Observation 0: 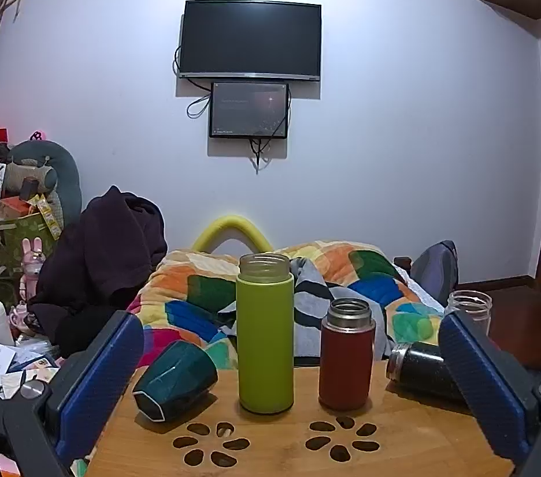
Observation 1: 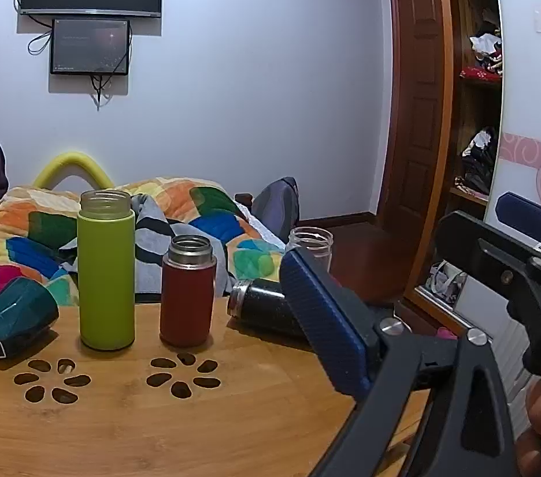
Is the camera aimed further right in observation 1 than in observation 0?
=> yes
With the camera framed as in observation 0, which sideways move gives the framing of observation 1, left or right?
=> right
